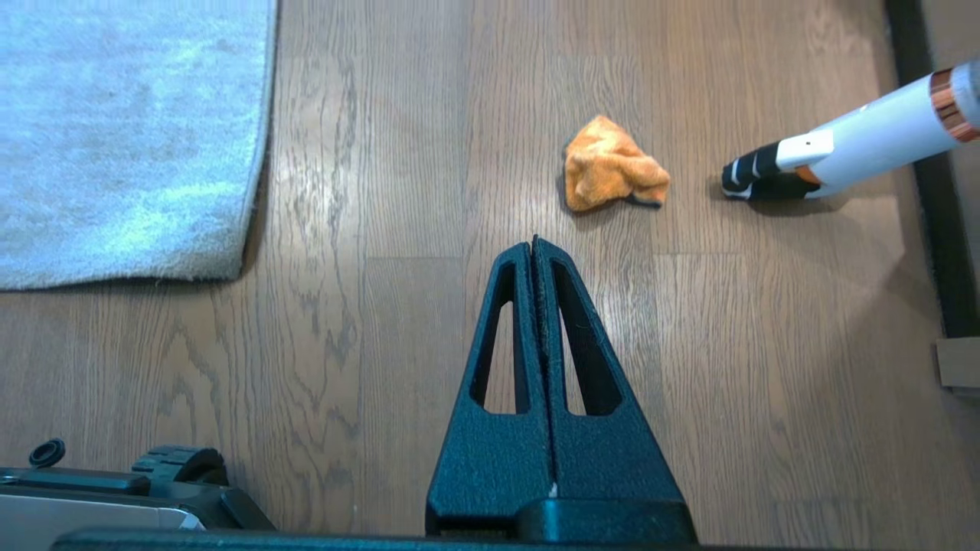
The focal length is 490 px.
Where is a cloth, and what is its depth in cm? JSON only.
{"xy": [612, 163], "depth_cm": 59.1}
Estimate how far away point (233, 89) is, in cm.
67.8
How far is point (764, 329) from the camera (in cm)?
63.4
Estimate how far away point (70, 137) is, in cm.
66.2
